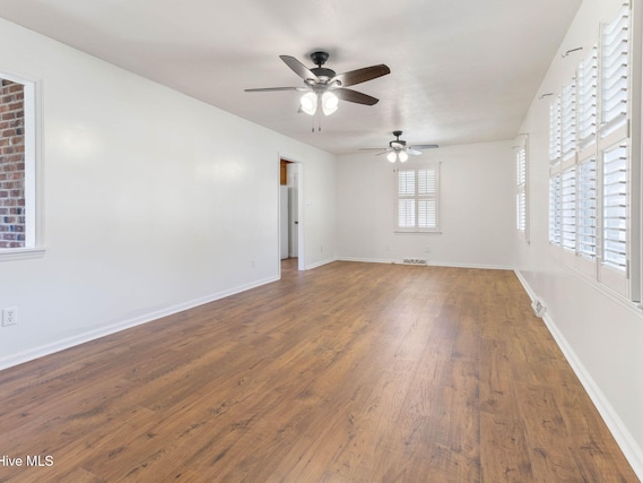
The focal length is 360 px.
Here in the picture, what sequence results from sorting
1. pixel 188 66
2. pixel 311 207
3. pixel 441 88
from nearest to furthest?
pixel 188 66 < pixel 441 88 < pixel 311 207

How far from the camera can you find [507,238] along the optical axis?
24.2 feet

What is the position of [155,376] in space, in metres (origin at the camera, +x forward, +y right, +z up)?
(2.51, -1.17, -0.95)

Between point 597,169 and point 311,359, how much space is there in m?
2.22

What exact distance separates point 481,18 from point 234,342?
325 centimetres

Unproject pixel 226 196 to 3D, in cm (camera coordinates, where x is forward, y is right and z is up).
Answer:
(498, -133, 63)

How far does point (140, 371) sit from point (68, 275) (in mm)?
1181

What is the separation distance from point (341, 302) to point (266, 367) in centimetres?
212

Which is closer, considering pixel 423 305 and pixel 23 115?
pixel 23 115

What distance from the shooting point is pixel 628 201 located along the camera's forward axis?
161 cm

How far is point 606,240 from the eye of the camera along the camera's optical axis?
1916 millimetres

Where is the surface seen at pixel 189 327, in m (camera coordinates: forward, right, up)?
(3.61, -1.34, -0.87)

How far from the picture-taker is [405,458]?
1.68 meters

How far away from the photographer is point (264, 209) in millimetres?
5894

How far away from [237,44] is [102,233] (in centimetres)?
210

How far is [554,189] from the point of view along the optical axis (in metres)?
3.26

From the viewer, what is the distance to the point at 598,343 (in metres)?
2.18

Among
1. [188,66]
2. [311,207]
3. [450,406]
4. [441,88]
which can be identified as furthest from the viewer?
[311,207]

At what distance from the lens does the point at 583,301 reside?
8.08 ft

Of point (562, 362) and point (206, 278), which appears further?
point (206, 278)

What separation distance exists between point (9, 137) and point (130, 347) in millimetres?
2007

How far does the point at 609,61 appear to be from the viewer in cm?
187
